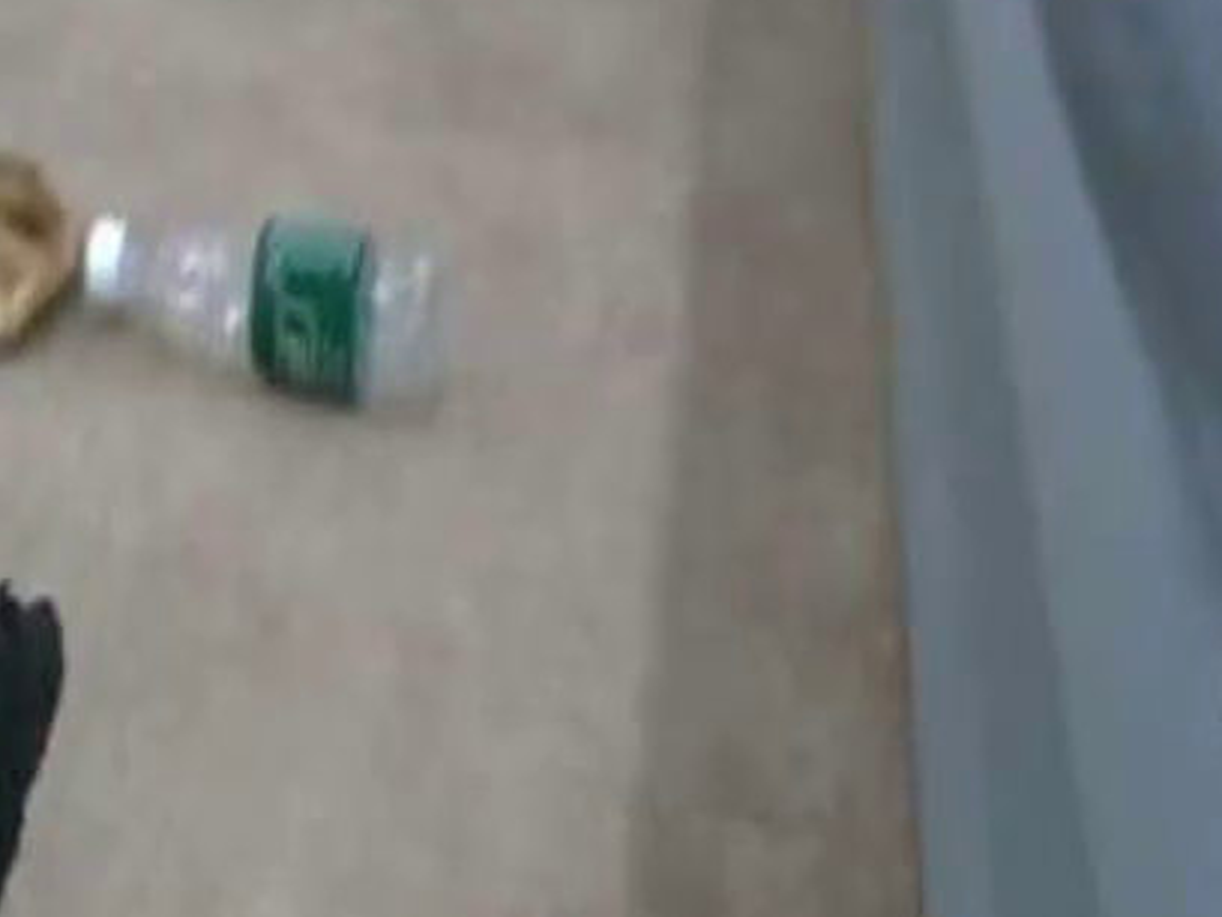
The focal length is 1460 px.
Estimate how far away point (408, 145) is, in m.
0.928
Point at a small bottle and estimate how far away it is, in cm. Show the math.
Pixel: (304, 301)
Edges: (81, 262), (439, 334)
Size in pixels = sqrt((439 - 81)^2 + (334 - 262)^2) = 365 px
Physical size: about 18.4 cm
Depth = focal length * physical size / size in pixels = 1460 * 18.4 / 365 = 73.6 cm
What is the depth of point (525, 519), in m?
0.726
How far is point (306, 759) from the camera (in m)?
0.609
